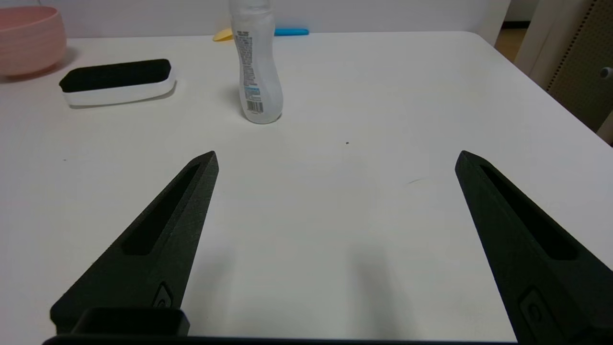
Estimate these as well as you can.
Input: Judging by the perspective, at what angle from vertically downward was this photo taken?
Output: 48°
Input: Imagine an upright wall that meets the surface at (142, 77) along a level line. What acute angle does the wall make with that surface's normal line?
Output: 8°
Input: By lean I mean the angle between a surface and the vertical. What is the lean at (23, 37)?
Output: 11°
